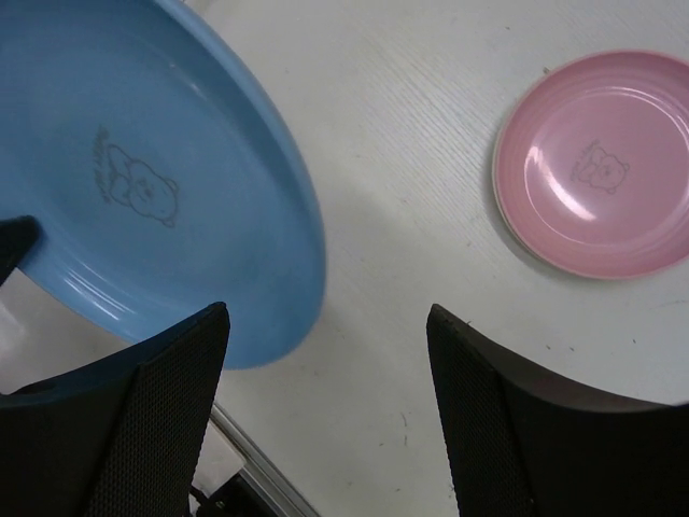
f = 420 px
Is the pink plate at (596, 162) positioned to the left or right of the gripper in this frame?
That's right.

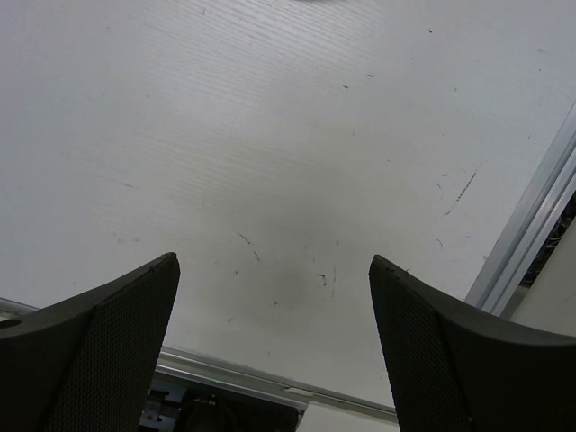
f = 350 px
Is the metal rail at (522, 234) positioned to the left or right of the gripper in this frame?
That's right.

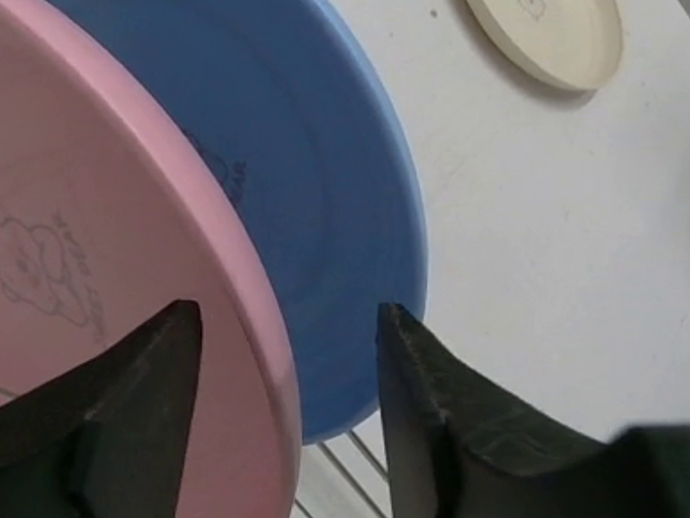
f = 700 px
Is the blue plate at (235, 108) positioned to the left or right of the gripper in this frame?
That's left.

